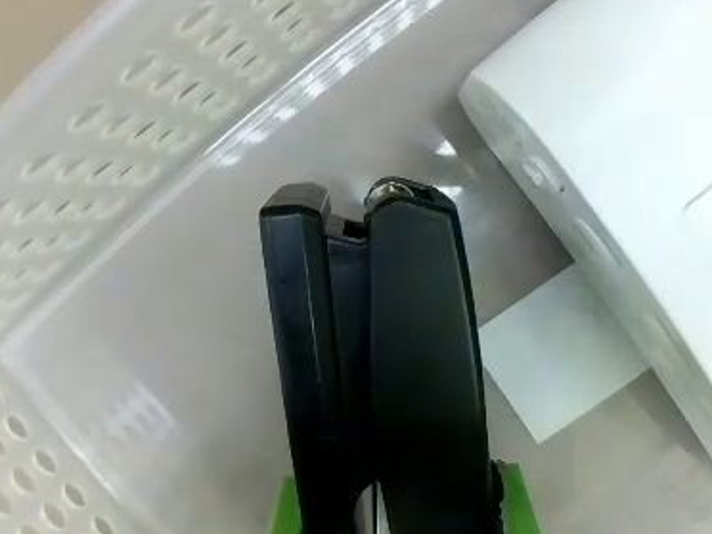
[request] Checking: how far is the black stapler at x=378, y=452 from my camera right now? Roughly is fine. Write numbers in words.
[reply] One hundred seventeen millimetres
[request] Distance of pixel x=431, y=56 from the lens? Roughly is fine. Write numbers in words.
[reply] One hundred sixty-three millimetres
[request] How far is pixel x=224, y=288 from me, looking through this camera? Roughly is fine. Write numbers in words.
[reply] One hundred seventy-three millimetres
[request] Less than 400 millimetres from the camera: is that where pixel x=198, y=513 is?
[reply] Yes
